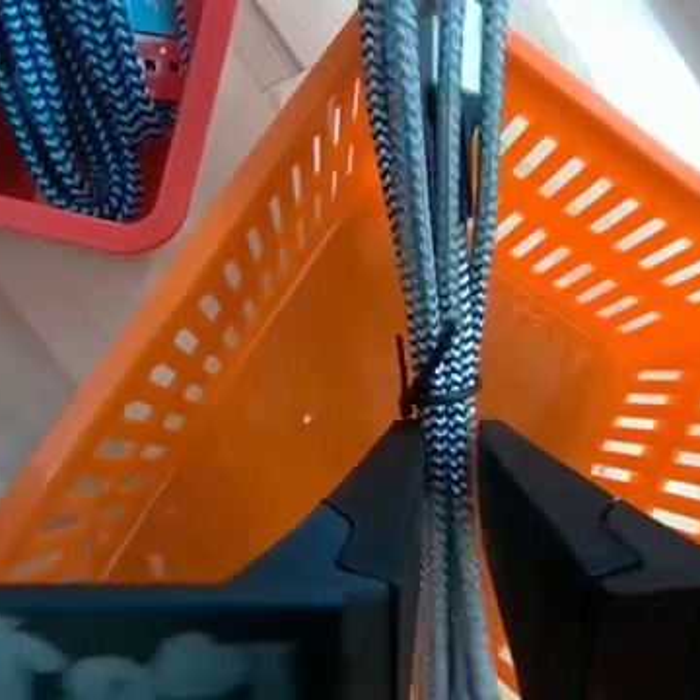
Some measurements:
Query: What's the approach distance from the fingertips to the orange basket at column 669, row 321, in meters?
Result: 0.044 meters.
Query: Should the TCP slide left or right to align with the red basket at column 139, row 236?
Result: Left.
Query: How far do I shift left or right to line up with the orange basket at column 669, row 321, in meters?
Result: 0.052 meters right.
